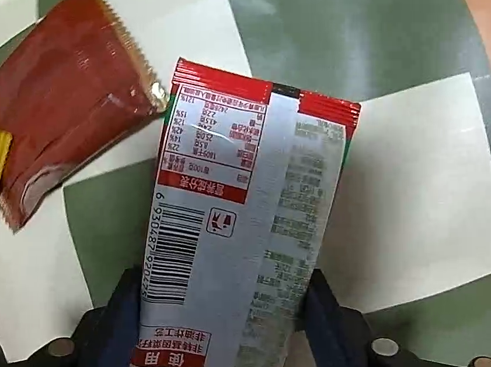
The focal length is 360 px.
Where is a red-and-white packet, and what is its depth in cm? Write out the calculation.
Location: (251, 154)
Endpoints: (146, 244), (307, 285)
Apparent size = √((307 - 146)² + (285 - 244)²) = 166 px
Actual size ≈ 5.1 cm
Depth = focal length · actual size / apparent size = 360 · 5.1 / 166 = 11.1 cm
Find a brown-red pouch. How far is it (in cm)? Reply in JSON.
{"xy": [76, 85], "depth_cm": 12.3}
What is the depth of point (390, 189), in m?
0.106
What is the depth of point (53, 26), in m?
0.125
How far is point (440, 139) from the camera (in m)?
0.102
